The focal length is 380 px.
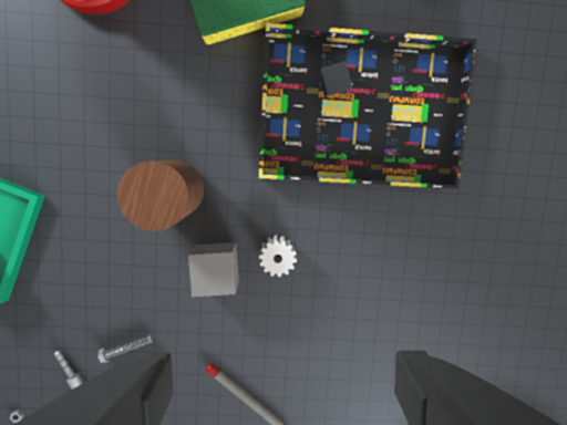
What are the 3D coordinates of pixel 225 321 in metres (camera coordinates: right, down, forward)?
(-0.058, 0.109, 0.381)

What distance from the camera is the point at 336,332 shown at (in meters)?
0.39

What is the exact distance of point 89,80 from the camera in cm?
34.3

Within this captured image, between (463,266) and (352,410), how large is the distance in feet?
0.62

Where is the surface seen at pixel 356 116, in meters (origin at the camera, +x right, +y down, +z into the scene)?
(0.067, -0.089, 0.354)

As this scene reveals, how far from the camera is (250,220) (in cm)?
36.7

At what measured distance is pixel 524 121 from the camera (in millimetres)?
364

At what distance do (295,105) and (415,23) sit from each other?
0.434ft

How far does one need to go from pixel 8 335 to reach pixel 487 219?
48.5 cm

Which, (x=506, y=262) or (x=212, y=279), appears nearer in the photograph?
(x=212, y=279)

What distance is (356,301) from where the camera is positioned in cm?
38.3

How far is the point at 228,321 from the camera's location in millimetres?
381

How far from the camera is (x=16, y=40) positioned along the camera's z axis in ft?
1.10

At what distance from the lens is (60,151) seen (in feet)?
1.15

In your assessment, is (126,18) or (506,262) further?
(506,262)

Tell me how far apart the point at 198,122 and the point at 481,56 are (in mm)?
268
